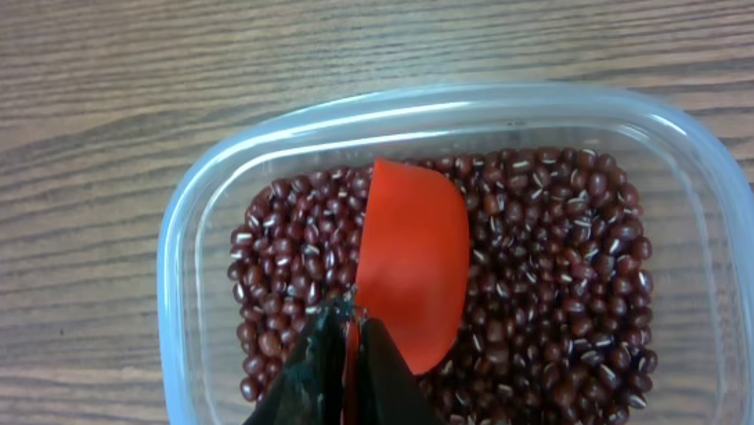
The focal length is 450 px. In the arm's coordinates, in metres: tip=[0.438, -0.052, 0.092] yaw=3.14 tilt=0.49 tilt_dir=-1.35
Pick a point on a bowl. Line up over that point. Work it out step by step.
Bowl: pixel (718, 384)
Spot straight below the gripper: (386, 268)
Offset right in the image ≈ 0.128 m
Offset up in the image ≈ -0.041 m
Image right, in the arm's axes = (cos(yaw), sin(yaw)) = (cos(3.14), sin(3.14)) = (-1.000, 0.002)
Image up, in the arm's axes = (-sin(yaw), cos(yaw)) = (-0.002, -1.000)
Move = offset right × image right + offset up × image up = 0.128 × (-1.000, 0.002) + (-0.041) × (-0.002, -1.000) = (-0.128, 0.041) m
New position = tip + move = (0.438, -0.052) + (-0.128, 0.041) = (0.310, -0.011) m
Length of the move = √((-0.128)² + 0.041²) = 0.134 m
Lined up to begin with (within 0.02 m)? 0.134 ≥ 0.02, so no
